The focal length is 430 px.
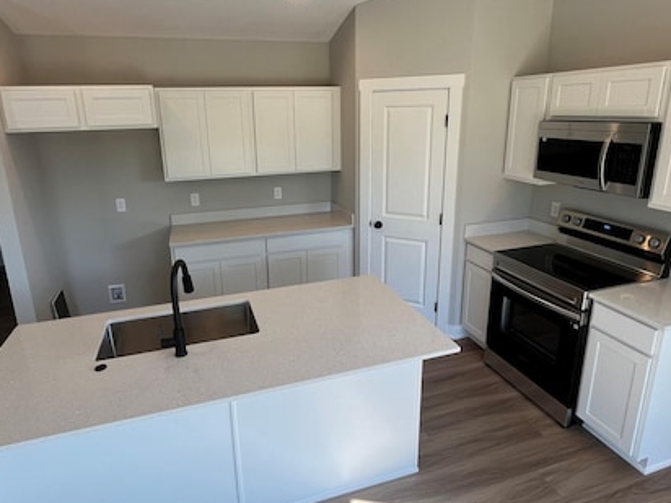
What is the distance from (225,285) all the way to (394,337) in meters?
2.05

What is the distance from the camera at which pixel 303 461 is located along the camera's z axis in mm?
2124

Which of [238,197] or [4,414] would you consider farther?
[238,197]

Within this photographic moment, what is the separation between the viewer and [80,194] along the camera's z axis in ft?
12.0

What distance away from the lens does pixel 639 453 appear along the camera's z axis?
7.80 ft

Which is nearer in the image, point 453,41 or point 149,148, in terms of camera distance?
point 453,41

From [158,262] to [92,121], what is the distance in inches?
57.5

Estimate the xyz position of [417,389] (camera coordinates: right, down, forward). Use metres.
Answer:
(0.41, 0.69, 2.25)

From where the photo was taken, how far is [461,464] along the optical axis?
248 centimetres

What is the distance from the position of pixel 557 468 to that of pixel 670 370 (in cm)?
77

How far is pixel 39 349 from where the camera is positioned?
1969 mm

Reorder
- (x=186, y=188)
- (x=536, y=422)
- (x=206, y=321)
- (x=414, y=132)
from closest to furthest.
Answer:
(x=206, y=321) → (x=536, y=422) → (x=414, y=132) → (x=186, y=188)

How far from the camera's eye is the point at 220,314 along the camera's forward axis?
2388 millimetres

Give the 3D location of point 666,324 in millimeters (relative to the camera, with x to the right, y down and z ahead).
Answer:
(1554, 334, 2124)

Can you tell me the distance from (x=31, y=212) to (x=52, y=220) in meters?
0.48

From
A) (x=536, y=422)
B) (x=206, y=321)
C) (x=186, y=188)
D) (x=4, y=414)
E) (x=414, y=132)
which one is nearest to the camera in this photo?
(x=4, y=414)

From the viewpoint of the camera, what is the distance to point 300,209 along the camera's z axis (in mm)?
4294

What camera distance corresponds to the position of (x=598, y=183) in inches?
99.3

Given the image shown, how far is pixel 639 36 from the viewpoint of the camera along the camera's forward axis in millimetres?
2606

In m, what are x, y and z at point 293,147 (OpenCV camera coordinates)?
(-0.38, -0.94, 3.77)

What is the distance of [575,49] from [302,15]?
2.04 metres

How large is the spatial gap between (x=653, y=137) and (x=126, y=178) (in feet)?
12.5

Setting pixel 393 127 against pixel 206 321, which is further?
pixel 393 127
